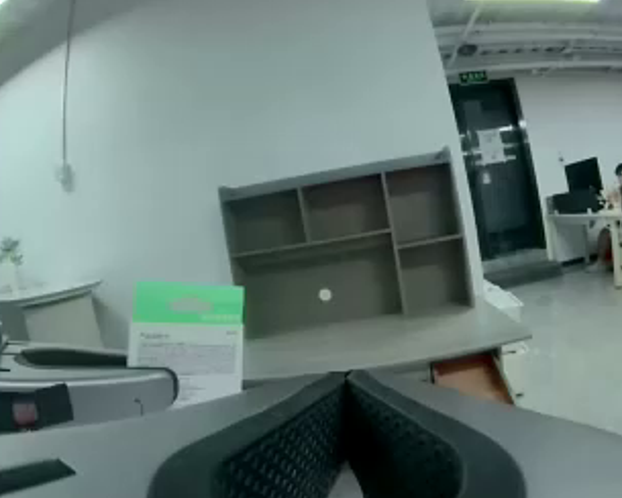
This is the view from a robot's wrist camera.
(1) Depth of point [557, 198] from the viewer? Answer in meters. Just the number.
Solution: 2.914
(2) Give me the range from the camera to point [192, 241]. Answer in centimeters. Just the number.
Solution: 131.6
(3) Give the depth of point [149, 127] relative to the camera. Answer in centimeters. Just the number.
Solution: 131.1
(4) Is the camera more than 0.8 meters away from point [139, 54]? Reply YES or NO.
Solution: YES
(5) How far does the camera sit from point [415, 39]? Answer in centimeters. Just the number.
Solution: 107.0
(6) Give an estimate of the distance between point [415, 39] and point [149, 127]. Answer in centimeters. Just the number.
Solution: 124.7
